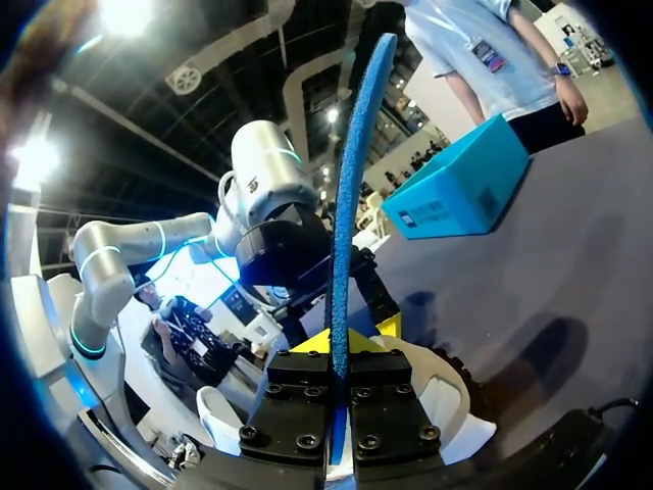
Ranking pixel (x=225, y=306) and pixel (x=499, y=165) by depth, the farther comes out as pixel (x=225, y=306).
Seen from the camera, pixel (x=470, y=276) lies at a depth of 28 centimetres.
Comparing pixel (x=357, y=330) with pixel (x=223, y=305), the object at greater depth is pixel (x=223, y=305).
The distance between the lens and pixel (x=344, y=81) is 543 centimetres.
